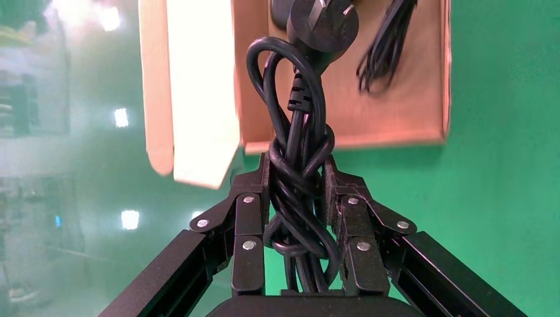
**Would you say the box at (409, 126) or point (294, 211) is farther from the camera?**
the box at (409, 126)

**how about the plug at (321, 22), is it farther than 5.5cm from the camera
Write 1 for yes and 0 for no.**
1

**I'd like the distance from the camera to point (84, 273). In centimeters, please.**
58.6cm

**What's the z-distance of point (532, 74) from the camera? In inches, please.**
8.5in

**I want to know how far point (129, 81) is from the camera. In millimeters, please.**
454mm

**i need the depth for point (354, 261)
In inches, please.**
3.6in

